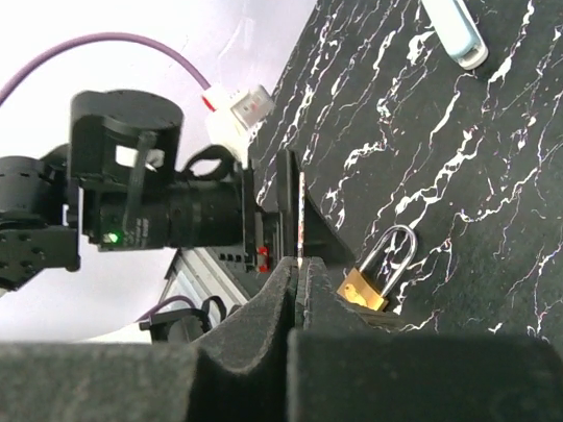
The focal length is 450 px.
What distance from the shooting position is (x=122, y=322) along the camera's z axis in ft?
2.681

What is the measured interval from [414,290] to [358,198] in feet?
0.446

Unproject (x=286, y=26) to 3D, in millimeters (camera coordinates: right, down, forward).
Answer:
(9, -301, 740)

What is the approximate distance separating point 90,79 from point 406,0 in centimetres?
43.9

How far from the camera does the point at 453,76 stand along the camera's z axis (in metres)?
0.461

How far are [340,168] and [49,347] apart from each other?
534 millimetres

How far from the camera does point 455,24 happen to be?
424mm

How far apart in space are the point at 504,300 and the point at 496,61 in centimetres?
23.2

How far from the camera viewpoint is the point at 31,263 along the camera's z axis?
316 millimetres

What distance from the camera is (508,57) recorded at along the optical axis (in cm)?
41.4

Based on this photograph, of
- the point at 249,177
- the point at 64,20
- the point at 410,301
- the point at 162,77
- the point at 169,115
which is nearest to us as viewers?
the point at 169,115

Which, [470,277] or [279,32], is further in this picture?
[279,32]

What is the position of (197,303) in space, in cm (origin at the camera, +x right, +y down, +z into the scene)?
(-13.2, 14.8, 73.7)

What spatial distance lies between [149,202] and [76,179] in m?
0.052

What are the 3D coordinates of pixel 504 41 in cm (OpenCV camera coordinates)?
(21.8, -16.7, 42.3)

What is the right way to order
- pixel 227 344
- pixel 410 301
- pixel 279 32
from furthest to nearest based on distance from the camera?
1. pixel 279 32
2. pixel 410 301
3. pixel 227 344

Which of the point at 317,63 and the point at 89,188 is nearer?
the point at 89,188

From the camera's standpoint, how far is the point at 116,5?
0.634 meters

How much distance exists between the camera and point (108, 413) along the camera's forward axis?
31mm

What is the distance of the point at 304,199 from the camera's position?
36.4cm

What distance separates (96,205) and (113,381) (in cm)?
31.8

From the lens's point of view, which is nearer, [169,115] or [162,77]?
[169,115]

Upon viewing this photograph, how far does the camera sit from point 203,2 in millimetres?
683
